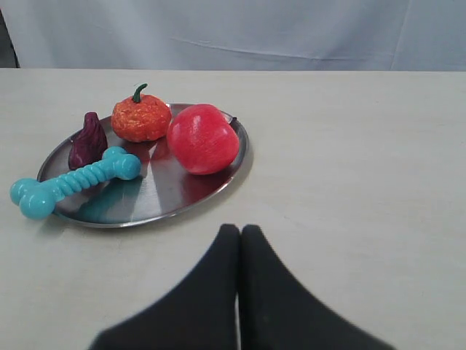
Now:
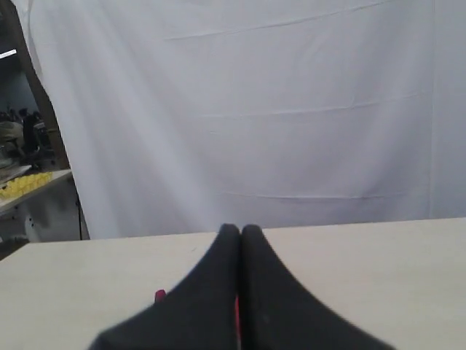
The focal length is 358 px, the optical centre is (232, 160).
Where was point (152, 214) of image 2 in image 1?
[93, 54]
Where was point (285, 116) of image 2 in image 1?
out of view
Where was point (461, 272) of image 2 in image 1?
[414, 118]
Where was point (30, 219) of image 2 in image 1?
out of view
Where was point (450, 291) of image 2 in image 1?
[399, 133]
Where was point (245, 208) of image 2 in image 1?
[199, 59]
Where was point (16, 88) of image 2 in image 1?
out of view
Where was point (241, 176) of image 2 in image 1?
[197, 20]
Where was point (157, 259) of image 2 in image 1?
[92, 89]
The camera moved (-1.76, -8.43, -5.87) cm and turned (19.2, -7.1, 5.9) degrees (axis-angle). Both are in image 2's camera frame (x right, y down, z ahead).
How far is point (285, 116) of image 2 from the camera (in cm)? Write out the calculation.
Same point in image 1: out of view, so can't triangulate
Estimated depth ≈ 104.9 cm
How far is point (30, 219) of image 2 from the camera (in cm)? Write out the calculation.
Same point in image 1: out of view, so can't triangulate
Estimated depth ≈ 215.6 cm
